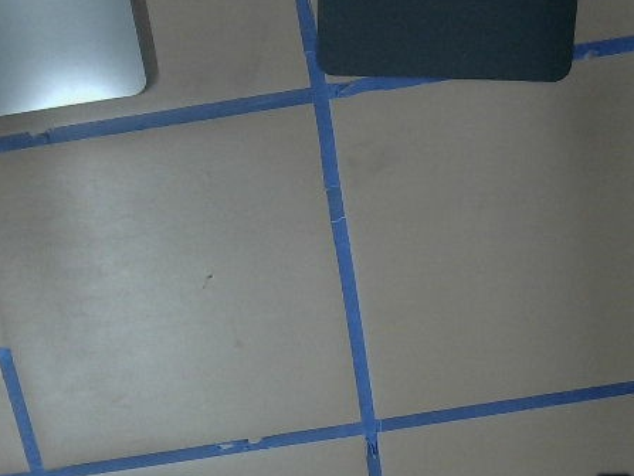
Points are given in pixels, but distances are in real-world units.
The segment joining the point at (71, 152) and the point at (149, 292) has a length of 0.11 meters.
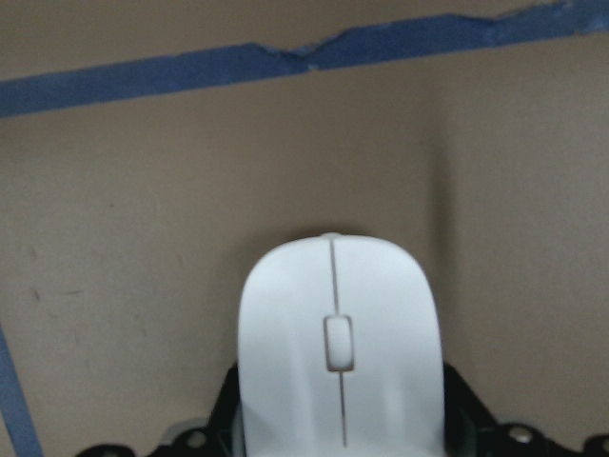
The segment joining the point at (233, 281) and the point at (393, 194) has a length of 0.06 meters.
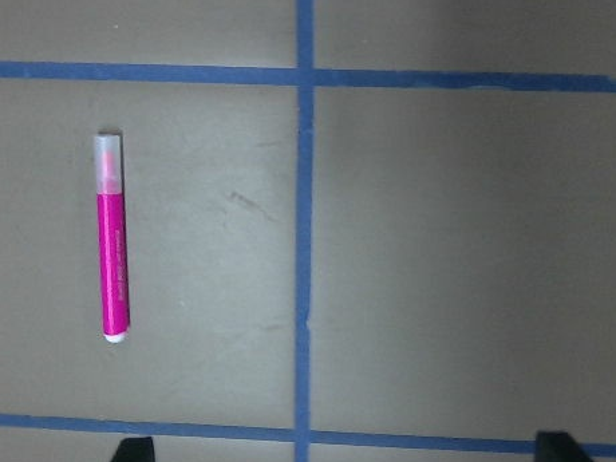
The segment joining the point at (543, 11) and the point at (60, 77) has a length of 0.28 meters.
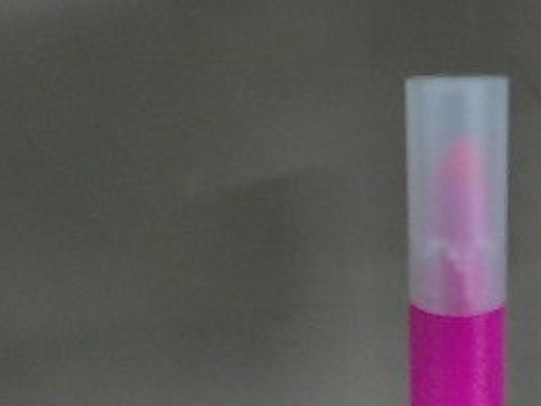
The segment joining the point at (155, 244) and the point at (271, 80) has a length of 0.04 meters.
